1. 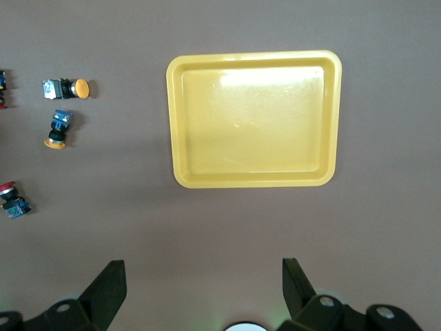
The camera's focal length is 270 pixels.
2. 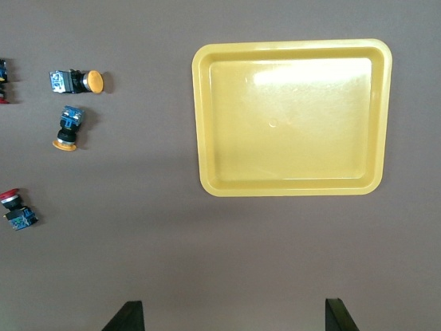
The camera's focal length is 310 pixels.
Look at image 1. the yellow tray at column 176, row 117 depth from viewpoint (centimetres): 53.8
